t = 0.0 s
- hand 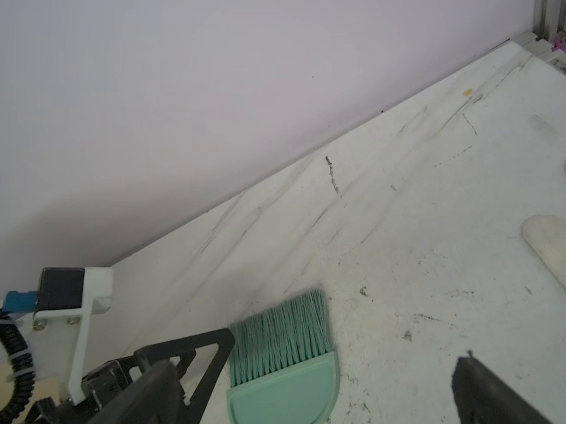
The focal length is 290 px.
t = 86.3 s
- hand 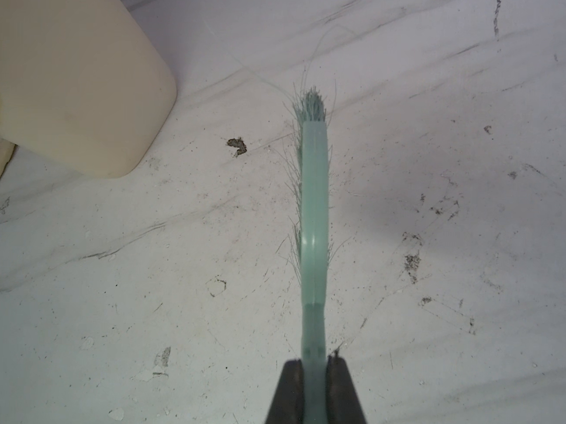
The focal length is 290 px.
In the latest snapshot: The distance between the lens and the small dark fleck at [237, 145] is 39.6 centimetres.
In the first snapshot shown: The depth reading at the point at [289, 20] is 34.2 centimetres.
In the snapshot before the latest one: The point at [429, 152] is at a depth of 33.2 centimetres.
